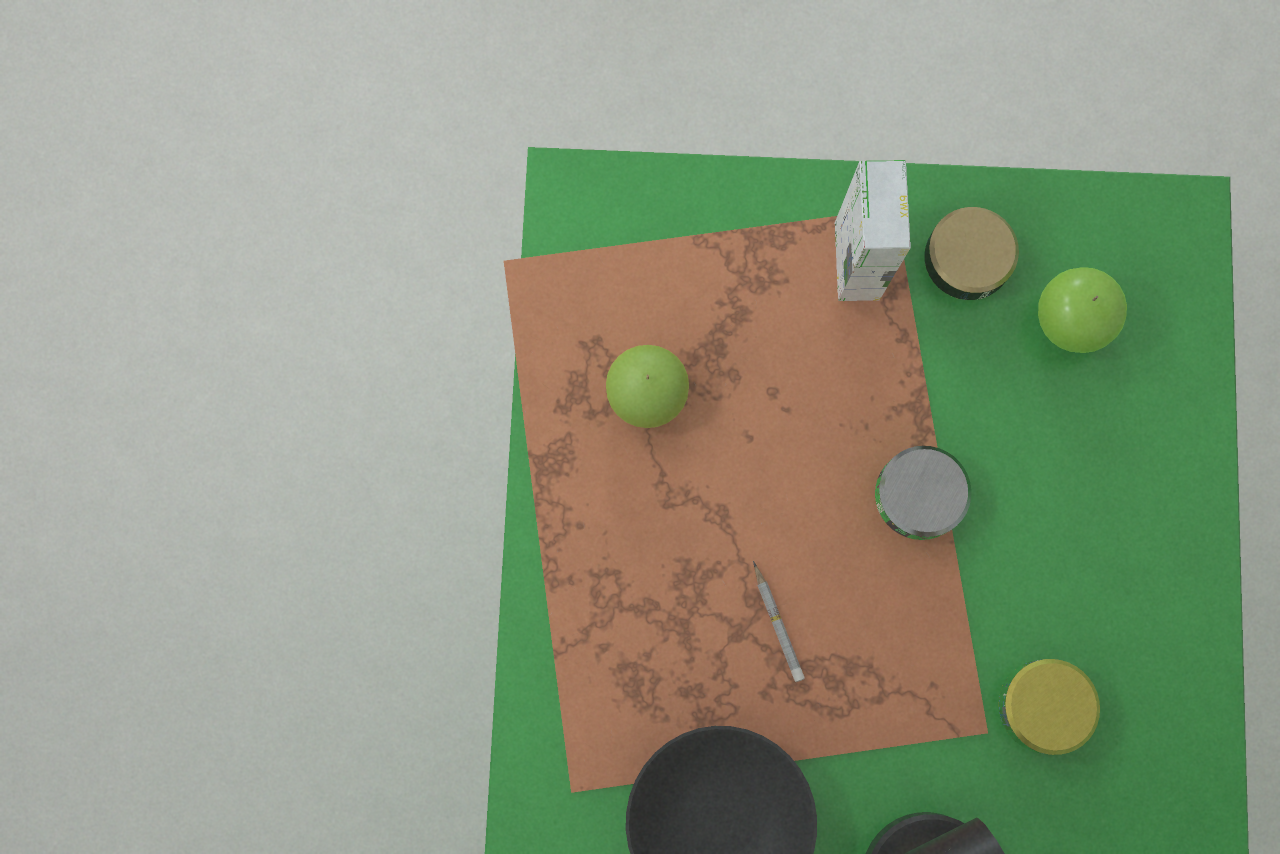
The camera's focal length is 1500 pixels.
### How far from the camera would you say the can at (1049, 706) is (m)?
1.35 m

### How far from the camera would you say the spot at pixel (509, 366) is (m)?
2.25 m

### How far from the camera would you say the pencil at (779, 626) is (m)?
1.38 m

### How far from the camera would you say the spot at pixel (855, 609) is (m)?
1.40 m

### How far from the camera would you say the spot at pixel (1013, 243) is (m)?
1.43 m

